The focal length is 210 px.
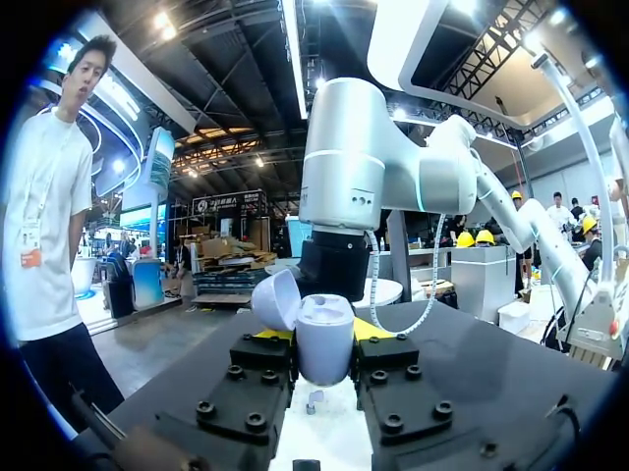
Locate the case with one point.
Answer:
(324, 339)

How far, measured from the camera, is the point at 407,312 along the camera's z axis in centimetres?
54.3

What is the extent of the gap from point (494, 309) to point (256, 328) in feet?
6.583

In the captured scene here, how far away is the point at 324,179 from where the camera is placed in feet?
0.661

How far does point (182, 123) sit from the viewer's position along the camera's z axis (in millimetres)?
2590

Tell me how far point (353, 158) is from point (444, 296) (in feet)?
7.323

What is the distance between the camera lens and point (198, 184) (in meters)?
5.660

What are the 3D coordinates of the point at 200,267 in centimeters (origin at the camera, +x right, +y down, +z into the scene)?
(-194.6, 43.2, 284.8)

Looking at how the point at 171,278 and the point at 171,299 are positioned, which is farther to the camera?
the point at 171,278

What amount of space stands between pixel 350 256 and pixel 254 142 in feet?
20.303

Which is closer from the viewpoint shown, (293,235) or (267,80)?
(293,235)

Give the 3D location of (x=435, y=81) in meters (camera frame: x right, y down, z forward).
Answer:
(2.003, -2.837, 2.474)

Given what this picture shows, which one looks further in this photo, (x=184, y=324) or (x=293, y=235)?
(x=184, y=324)

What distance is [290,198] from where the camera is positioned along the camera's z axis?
6301 mm

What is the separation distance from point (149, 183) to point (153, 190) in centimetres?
41.9

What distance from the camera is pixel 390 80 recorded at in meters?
2.062

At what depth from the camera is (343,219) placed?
20.2 centimetres

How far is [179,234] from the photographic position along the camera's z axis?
5113 mm
